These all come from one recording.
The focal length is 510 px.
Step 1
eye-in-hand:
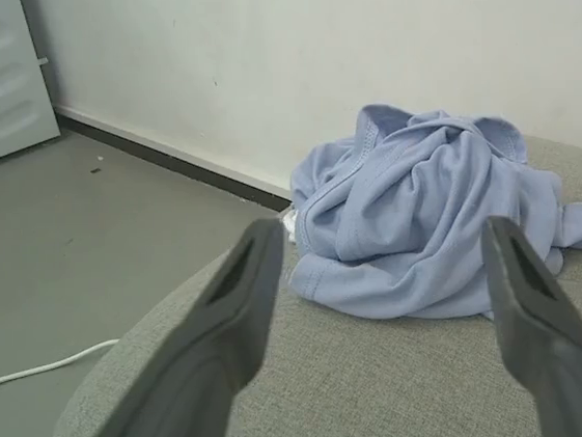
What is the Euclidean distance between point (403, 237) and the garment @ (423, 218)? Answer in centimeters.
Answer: 1.7 cm
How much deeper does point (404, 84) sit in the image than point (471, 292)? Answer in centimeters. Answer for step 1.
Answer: 48.0 cm
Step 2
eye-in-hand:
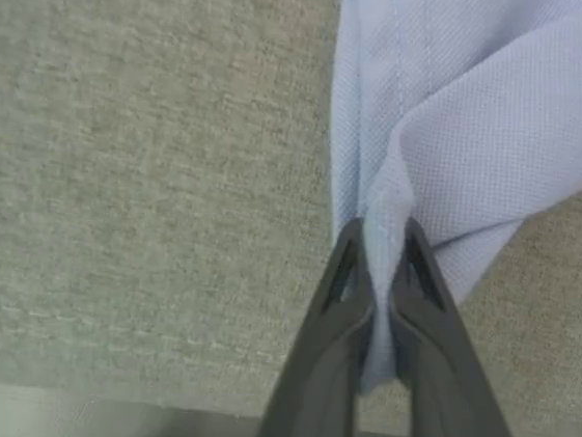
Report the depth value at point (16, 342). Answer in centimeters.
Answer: 14.4 cm
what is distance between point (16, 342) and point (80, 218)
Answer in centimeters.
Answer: 3.6 cm
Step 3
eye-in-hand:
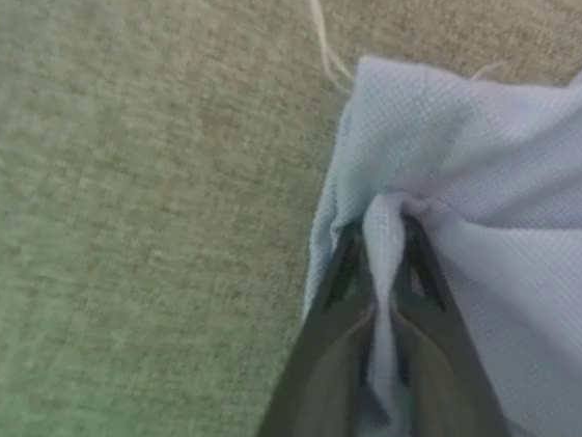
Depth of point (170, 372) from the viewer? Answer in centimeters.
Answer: 8.9 cm
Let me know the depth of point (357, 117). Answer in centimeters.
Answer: 7.8 cm
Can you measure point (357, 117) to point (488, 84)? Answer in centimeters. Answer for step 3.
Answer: 2.3 cm
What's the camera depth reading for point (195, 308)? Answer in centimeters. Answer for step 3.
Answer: 8.7 cm
